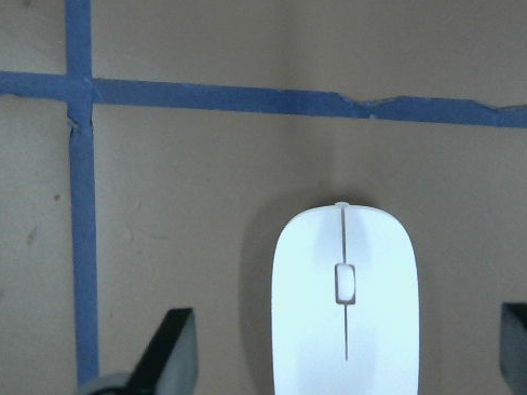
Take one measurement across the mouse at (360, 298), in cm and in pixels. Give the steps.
Actual size ≈ 5.6 cm
Edge pixels: (271, 298), (419, 298)
Size in the image = 419 − 271 = 148 px
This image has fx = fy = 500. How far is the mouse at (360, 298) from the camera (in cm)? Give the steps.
Distance from the camera = focal length × actual size / size in the image = 500 × 5.6 / 148 = 18.9 cm
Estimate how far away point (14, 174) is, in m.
0.206
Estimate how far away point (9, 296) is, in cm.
21.6
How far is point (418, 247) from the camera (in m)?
0.209
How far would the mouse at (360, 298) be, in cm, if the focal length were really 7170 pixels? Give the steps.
Distance from the camera = focal length × actual size / size in the image = 7170 × 5.6 / 148 = 271.3 cm
